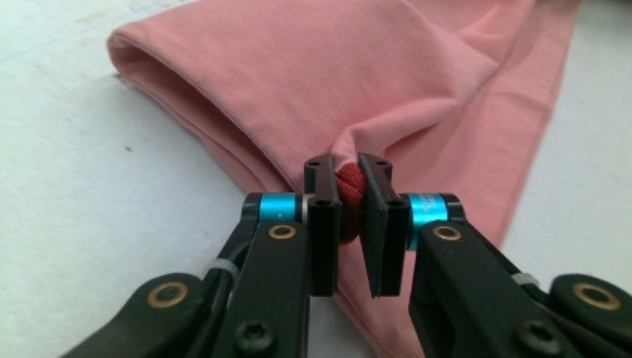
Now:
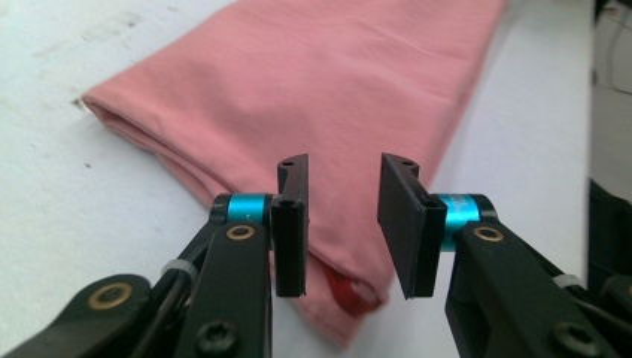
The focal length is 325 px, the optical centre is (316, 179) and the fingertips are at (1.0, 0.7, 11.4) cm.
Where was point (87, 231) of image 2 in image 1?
[123, 228]
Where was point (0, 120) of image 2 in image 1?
[36, 87]
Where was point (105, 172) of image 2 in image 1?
[148, 158]
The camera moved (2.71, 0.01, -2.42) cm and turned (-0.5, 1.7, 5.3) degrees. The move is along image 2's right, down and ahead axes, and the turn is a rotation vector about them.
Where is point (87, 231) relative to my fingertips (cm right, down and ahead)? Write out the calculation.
In image 1: (123, 228)
Lens distortion: small
With the camera's turn undone = (123, 228) rotated by (0.5, -1.7, -5.3) degrees = (115, 244)
Shift in x = 115 - 87 = 28 px
Pixels from centre = 115 - 316 = -201 px
Depth = (focal length * move right - pixels from centre * move ahead) / shift = (325 * 2.71 - (-201) * (-2.42)) / 28 = (880.75 - 486.42) / 28 = 394.33 / 28 = 14.1 cm
Right of the camera ≈ -10.1 cm
Down from the camera ≈ 2.3 cm
Offset = (right, down, depth) - fingertips = (-10.1, 2.3, 14.1) - (1.0, 0.7, 11.4) = (-11.1, 1.6, 2.7) cm
Between the fingers? no
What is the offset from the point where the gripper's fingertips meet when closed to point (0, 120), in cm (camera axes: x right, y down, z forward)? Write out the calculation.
In image 1: (36, 87)
Lens distortion: small
With the camera's turn undone = (36, 87) rotated by (0.5, -1.7, -5.3) degrees = (10, 109)
Shift in y = 109 - 120 = -11 px
Pixels from centre = 109 - 179 = -70 px
Depth = (focal length * move down - pixels from centre * move ahead) / shift = (325 * 0.01 - (-70) * (-2.42)) / (-11) = (3.25 - 169.4) / (-11) = -166.15 / (-11) = 15.1 cm
Right of the camera = (x - centre x) * depth / focal length = (0 - 316) * 15.1 / 325 = -14.7 cm
Down from the camera = (y - centre y) * depth / focal length = (120 - 179) * 15.1 / 325 = -2.7 cm
Offset = (right, down, depth) - fingertips = (-14.7, -2.7, 15.1) - (1.0, 0.7, 11.4) = (-15.7, -3.4, 3.7) cm
Between the fingers? no
